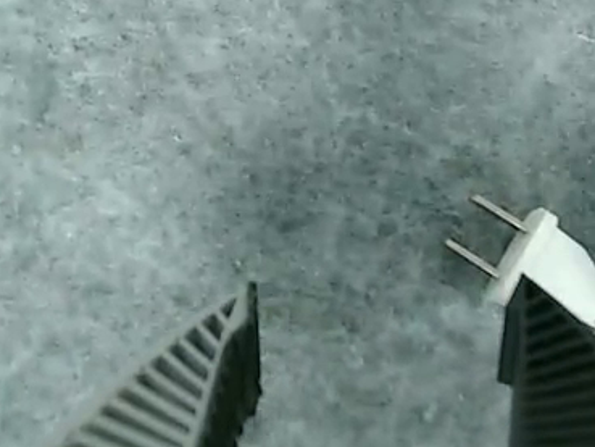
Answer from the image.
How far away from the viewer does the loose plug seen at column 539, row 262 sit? Maybe 16.8 centimetres.
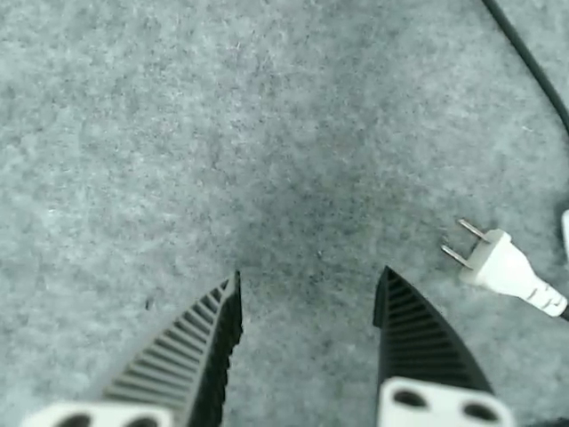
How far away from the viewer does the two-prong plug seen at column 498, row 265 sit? Maybe 15.7 centimetres.
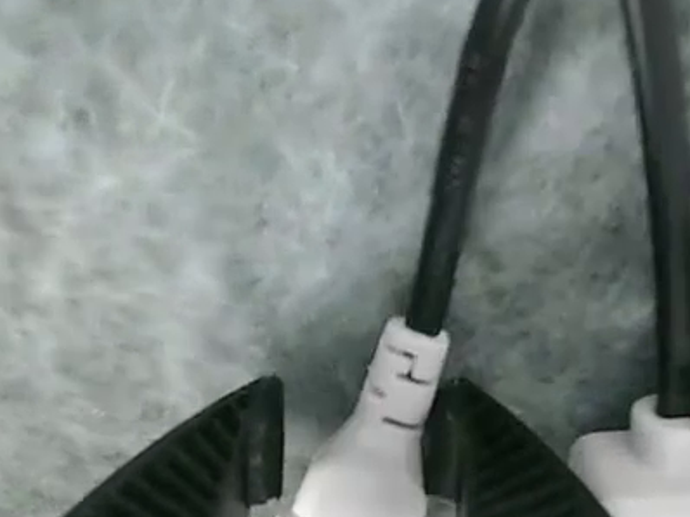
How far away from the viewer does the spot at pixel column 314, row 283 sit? Maybe 11.2 centimetres.
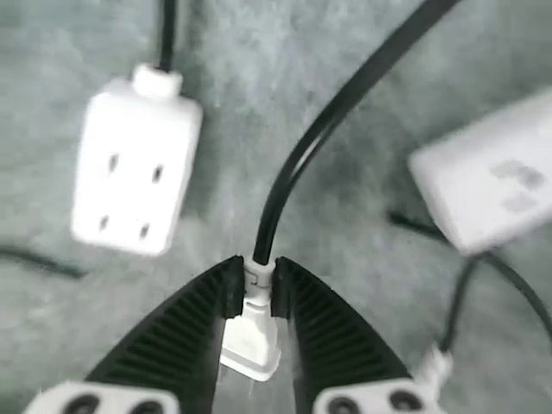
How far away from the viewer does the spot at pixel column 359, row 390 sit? Maybe 7.6 centimetres.
